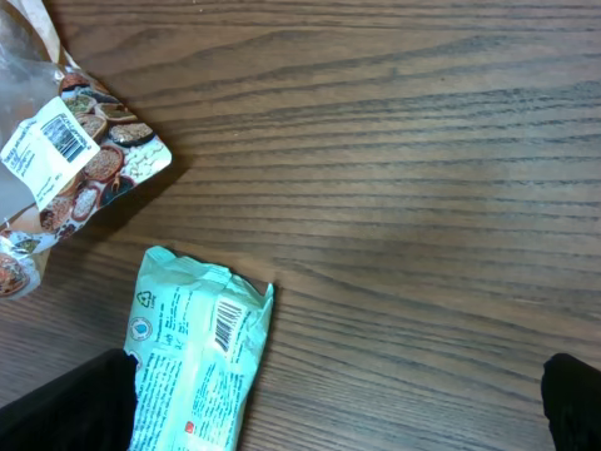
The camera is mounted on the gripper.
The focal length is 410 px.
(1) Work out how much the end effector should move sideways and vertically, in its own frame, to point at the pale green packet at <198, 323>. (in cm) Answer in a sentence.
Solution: The in-plane displacement from the gripper axis to the pale green packet at <198, 323> amounts to 7.8 cm left and 6.2 cm down.
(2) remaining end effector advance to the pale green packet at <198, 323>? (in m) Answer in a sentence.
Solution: In the gripper's forward direction, the gap from the tips to the pale green packet at <198, 323> measures 0.095 m.
